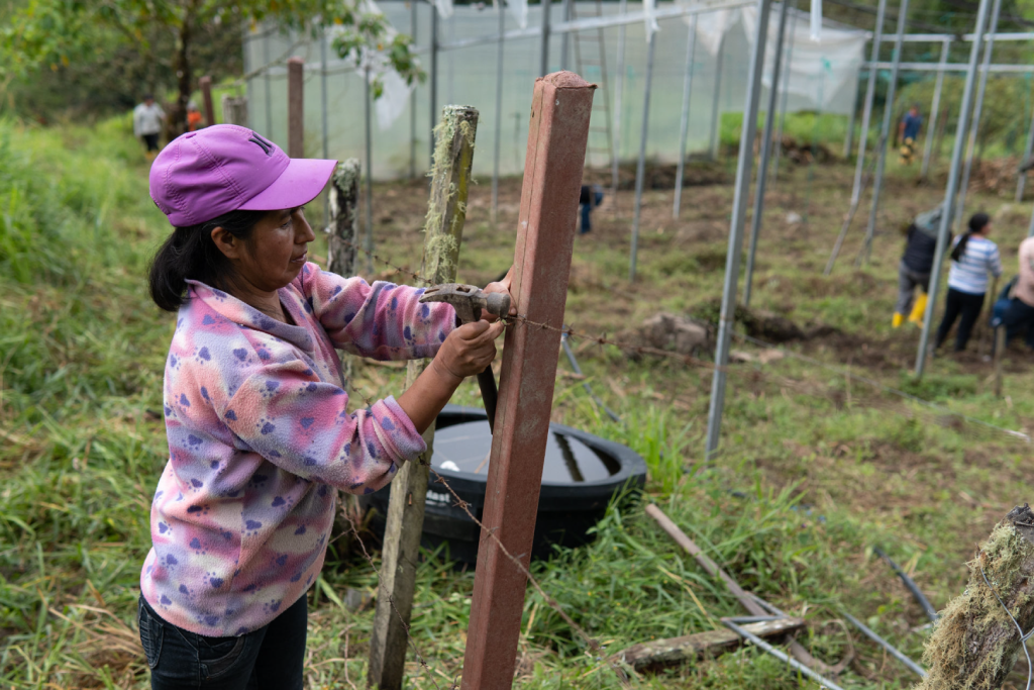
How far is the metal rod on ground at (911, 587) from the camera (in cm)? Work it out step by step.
Edge pixels: (878, 546), (937, 619)
True span ≈ 38.5 cm
Span in pixels = √((937 − 878)² + (619 − 546)²) = 94 px
Focal length ≈ 750 px
Distance = focal length × true span ÷ span in pixels = 750 × 38.5 ÷ 94 = 307.2 cm
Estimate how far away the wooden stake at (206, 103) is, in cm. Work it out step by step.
Edge pixels: (204, 75), (208, 126)
True span ≈ 35.6 cm
Span in pixels = √((208 − 204)² + (126 − 75)²) = 51 px
Distance = focal length × true span ÷ span in pixels = 750 × 35.6 ÷ 51 = 523.5 cm
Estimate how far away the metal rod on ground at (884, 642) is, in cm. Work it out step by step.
Edge pixels: (841, 611), (926, 676)
True span ≈ 37.1 cm
Span in pixels = √((926 − 841)² + (676 − 611)²) = 107 px
Distance = focal length × true span ÷ span in pixels = 750 × 37.1 ÷ 107 = 260.0 cm
